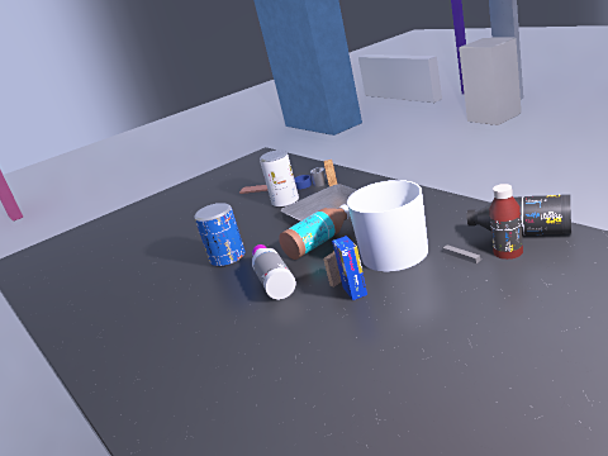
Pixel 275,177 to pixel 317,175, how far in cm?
13.3
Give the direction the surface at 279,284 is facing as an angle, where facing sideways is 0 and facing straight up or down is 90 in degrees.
0
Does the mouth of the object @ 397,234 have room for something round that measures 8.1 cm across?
Yes.
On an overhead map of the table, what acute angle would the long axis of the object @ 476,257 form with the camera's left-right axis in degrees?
53
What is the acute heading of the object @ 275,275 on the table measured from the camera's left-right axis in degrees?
72
